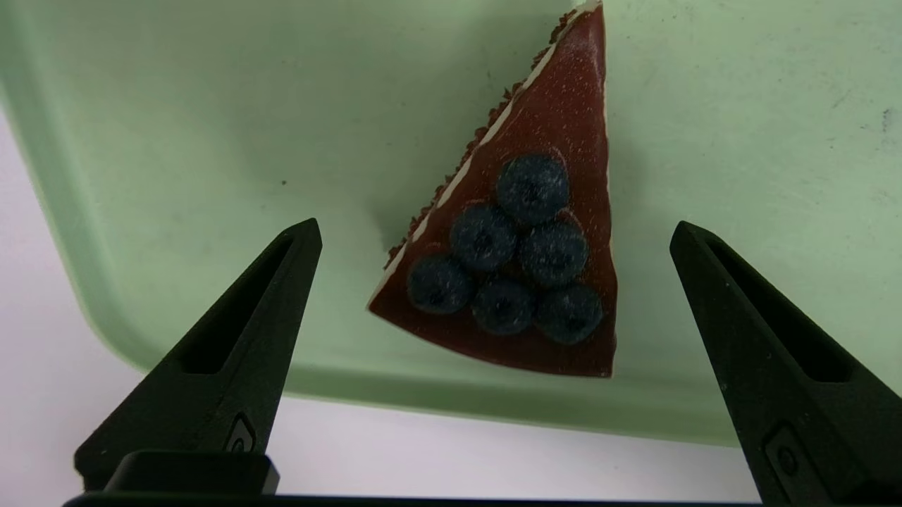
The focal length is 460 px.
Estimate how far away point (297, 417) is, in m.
0.210
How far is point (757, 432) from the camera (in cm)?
8.2
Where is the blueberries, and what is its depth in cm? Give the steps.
Position in the image: (502, 305)
Opposite edges: (476, 299), (531, 316)
Size in the image = √((531 - 476)² + (316 - 299)²) = 58 px
Physical size ≈ 1.4 cm
Depth = focal length · physical size / size in the image = 460 · 1.4 / 58 = 11.1 cm
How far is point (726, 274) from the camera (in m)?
0.093
